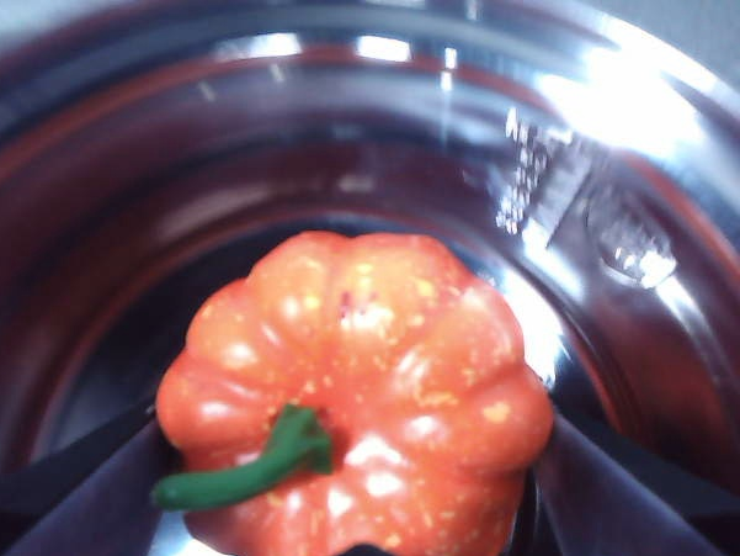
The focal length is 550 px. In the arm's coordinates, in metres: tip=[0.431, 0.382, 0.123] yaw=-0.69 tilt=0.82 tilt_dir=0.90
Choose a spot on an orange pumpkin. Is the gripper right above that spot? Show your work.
Orange pumpkin: at (358, 395)
Where the gripper would land: (355, 401)
Error right in the picture ≈ 0.001 m
Error up in the picture ≈ -0.006 m
Picture right, in the arm's axes = (cos(yaw), sin(yaw)) = (cos(-0.69), sin(-0.69)) = (0.771, -0.637)
Picture up, in the arm's axes = (-sin(yaw), cos(yaw)) = (0.637, 0.771)
Move = error right × picture right + error up × picture up = 0.001 × (0.771, -0.637) + (-0.006) × (0.637, 0.771) = (-0.003, -0.005) m
Goal = tip + move = (0.431, 0.382) + (-0.003, -0.005) = (0.428, 0.377) m
Length of the move = √((-0.003)² + (-0.005)²) = 0.006 m
Lined up (within 0.02 m)? 0.006 < 0.02, so yes
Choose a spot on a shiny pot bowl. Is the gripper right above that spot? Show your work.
Shiny pot bowl: at (323, 111)
Where the gripper would land: (355, 401)
Error right in the picture ≈ -0.011 m
Error up in the picture ≈ 0.081 m
Picture right, in the arm's axes = (cos(yaw), sin(yaw)) = (cos(-0.69), sin(-0.69)) = (0.771, -0.637)
Picture up, in the arm's axes = (-sin(yaw), cos(yaw)) = (0.637, 0.771)
Move = error right × picture right + error up × picture up = -0.011 × (0.771, -0.637) + 0.081 × (0.637, 0.771) = (0.043, 0.069) m
Goal = tip + move = (0.431, 0.382) + (0.043, 0.069) = (0.474, 0.451) m
Length of the move = √(0.043² + 0.069²) = 0.081 m
Lined up (within 0.02 m)? 0.081 ≥ 0.02, so no
